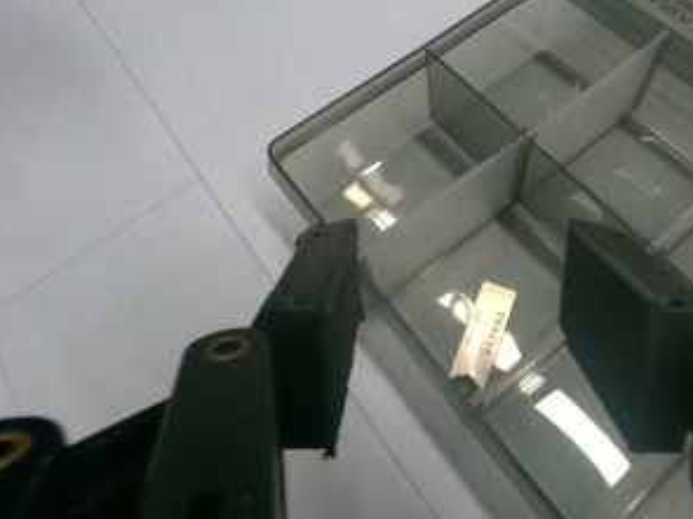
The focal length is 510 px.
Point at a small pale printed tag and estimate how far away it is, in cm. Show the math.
Location: (482, 329)
Edge pixels: (468, 382), (499, 285)
Span in the image = √((499 − 468)² + (382 − 285)²) = 102 px
Actual span ≈ 3.3 cm
Depth = focal length × actual span / span in the image = 510 × 3.3 / 102 = 16.5 cm
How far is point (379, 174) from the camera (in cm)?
19.8
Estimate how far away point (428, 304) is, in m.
0.175
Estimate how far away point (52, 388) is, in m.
0.173
